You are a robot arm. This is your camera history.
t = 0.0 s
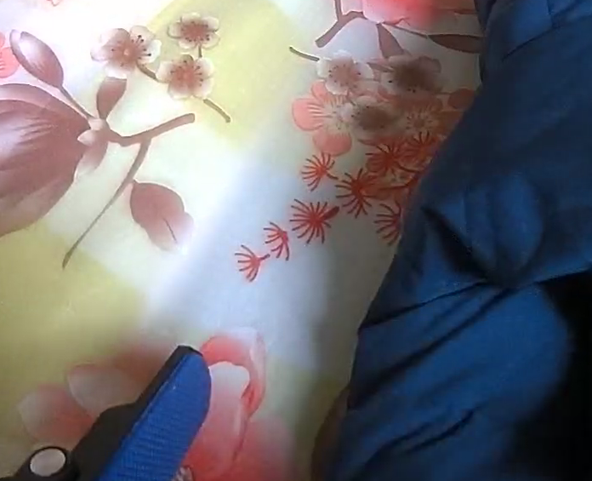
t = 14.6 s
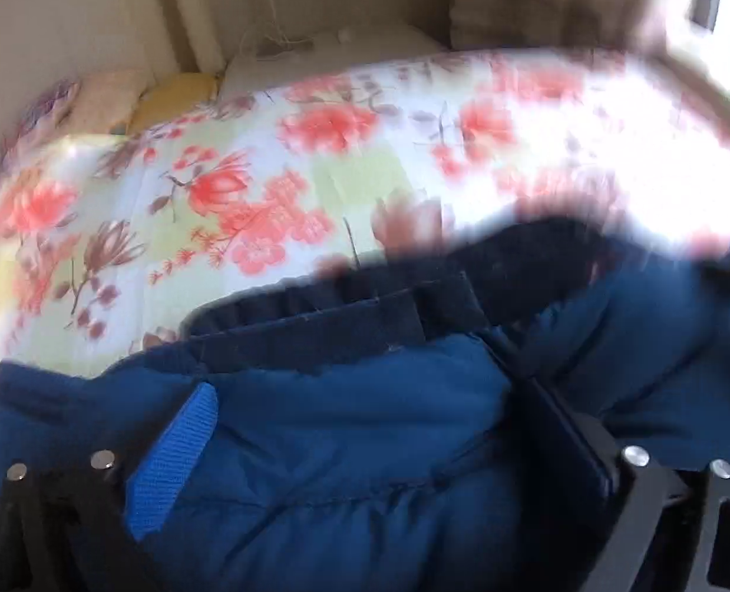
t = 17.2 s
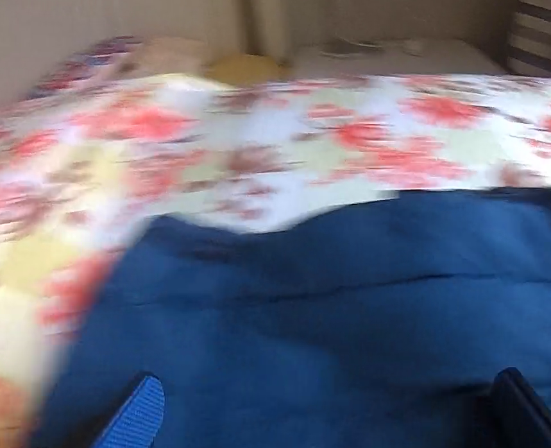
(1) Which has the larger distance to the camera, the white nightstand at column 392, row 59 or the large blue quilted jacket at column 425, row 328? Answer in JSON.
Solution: {"value": "white nightstand"}
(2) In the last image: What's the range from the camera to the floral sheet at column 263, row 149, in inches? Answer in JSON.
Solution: {"value_in": 13.2}
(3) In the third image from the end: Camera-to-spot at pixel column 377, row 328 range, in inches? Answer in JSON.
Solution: {"value_in": 4.6}
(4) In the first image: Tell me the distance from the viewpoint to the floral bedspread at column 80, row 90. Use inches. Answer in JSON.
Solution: {"value_in": 6.6}
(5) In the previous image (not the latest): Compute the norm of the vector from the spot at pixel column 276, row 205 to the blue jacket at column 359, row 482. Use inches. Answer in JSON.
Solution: {"value_in": 6.7}
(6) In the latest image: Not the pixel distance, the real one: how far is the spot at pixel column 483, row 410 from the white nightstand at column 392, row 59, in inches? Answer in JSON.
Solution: {"value_in": 37.2}
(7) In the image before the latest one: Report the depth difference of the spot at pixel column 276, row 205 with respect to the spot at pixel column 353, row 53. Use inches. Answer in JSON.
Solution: {"value_in": -18.6}
